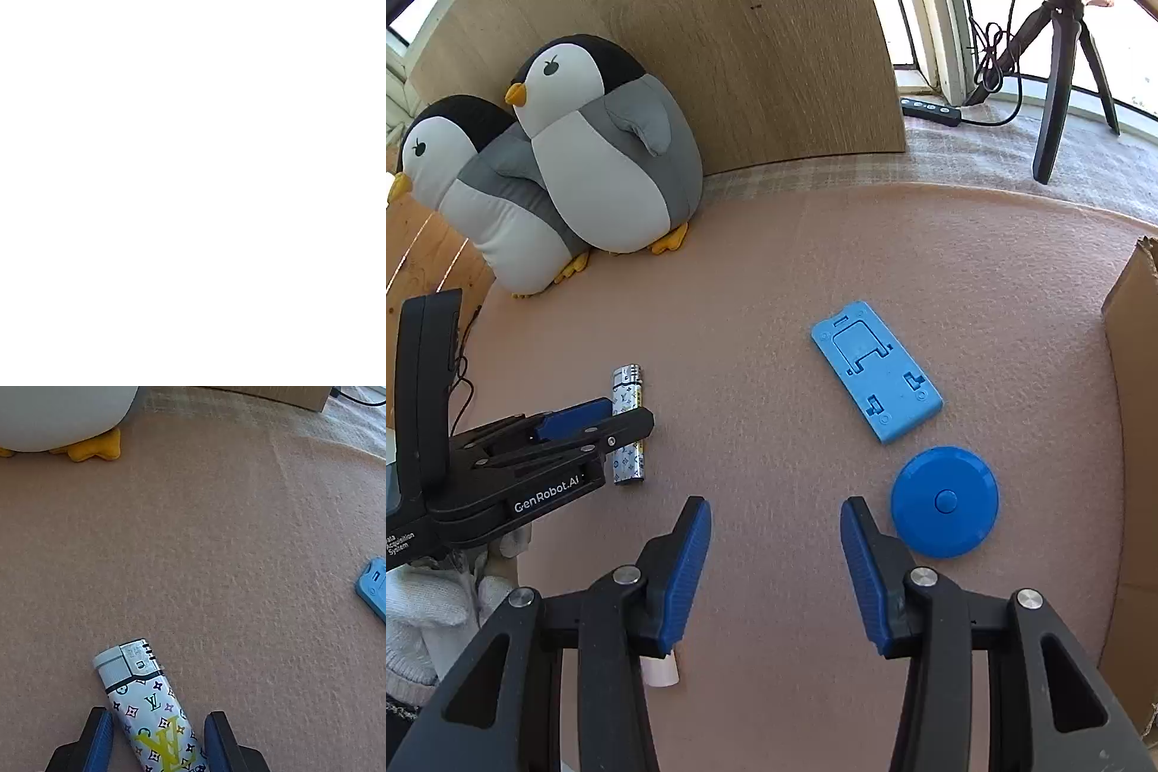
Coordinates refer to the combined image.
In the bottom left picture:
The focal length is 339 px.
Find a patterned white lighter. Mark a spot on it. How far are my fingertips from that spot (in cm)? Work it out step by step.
Where the fingertips would meet: at (157, 717), depth: about 13.1 cm
Patterned white lighter: at (159, 740), depth: about 11.6 cm
Forward = object depth - fingertip depth = 11.6 - 13.1 = -1.5 cm
Right of the fingertips: about 0.1 cm
Down from the fingertips: about 0.5 cm
Distance = sqrt(forward^2 + right^2 + down^2) = sqrt((-1.5)^2 + 0.1^2 + 0.5^2) = 1.6 cm
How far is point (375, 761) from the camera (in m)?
0.133
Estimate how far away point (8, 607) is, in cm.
13.6
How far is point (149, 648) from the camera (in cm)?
12.9
